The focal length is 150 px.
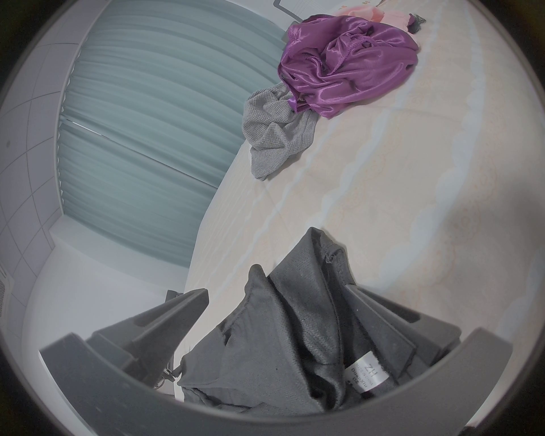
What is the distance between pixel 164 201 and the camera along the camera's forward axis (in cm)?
152.1

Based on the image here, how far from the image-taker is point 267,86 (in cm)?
103.5

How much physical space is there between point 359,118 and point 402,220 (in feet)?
0.409

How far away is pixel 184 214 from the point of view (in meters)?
1.668

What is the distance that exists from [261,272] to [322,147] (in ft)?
0.543

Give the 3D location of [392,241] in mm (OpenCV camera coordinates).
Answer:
(75, 15, 75)

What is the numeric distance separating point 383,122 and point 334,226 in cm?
11.1

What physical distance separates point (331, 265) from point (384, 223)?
0.155ft

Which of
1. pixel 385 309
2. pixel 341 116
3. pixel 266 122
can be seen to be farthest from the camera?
pixel 266 122

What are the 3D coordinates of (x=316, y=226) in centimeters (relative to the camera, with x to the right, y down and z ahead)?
(4.2, 0.8, 13.4)

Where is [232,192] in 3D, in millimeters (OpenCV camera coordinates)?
(-148, -97, 539)

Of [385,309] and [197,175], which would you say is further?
[197,175]

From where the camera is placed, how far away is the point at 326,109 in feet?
0.530

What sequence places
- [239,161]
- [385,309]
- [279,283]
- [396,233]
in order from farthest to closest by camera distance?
[239,161] > [279,283] > [396,233] > [385,309]

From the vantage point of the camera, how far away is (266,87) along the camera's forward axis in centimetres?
104.0

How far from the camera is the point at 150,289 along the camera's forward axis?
1.669 metres

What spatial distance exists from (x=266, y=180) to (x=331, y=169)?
6.13 inches

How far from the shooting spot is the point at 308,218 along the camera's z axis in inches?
5.81

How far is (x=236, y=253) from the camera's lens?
268mm

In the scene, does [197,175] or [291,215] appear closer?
[291,215]

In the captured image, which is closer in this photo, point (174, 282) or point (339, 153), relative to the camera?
point (339, 153)

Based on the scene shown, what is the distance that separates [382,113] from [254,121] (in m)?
0.193

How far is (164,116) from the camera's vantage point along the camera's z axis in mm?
1011
